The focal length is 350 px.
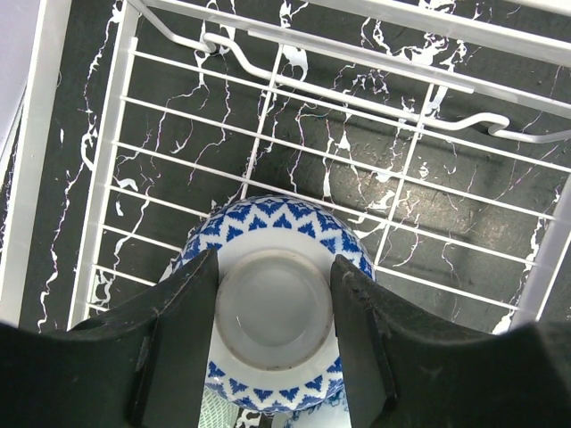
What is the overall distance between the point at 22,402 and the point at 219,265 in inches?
3.65

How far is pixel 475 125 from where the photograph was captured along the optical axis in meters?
0.226

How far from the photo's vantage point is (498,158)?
227 mm

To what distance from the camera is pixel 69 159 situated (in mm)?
261

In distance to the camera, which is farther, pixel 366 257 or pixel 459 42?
pixel 459 42

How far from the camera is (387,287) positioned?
0.127 m

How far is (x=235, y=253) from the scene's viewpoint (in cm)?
15.2

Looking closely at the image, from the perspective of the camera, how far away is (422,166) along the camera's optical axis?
0.766 ft

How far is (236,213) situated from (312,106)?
0.369 feet

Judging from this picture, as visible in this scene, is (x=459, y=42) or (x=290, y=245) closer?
(x=290, y=245)

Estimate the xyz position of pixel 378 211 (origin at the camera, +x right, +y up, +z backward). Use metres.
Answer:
(0.068, 0.003, -0.240)

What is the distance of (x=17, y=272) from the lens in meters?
0.164

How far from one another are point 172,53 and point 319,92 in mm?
114

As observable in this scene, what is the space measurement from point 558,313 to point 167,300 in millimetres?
262

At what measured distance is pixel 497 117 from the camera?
195 mm

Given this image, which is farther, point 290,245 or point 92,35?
point 92,35

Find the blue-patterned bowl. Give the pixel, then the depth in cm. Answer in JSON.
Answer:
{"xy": [275, 322], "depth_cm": 14.3}

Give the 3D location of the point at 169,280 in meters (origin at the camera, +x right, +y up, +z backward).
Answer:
(-0.038, -0.022, -0.121)
